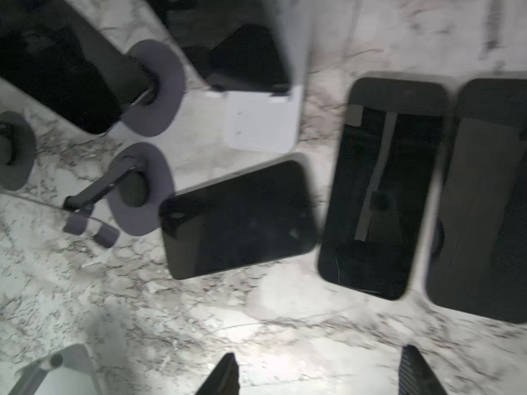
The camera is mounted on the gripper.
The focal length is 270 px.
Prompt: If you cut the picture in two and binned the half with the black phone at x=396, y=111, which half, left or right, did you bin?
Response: right

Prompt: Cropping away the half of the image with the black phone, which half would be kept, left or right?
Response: left

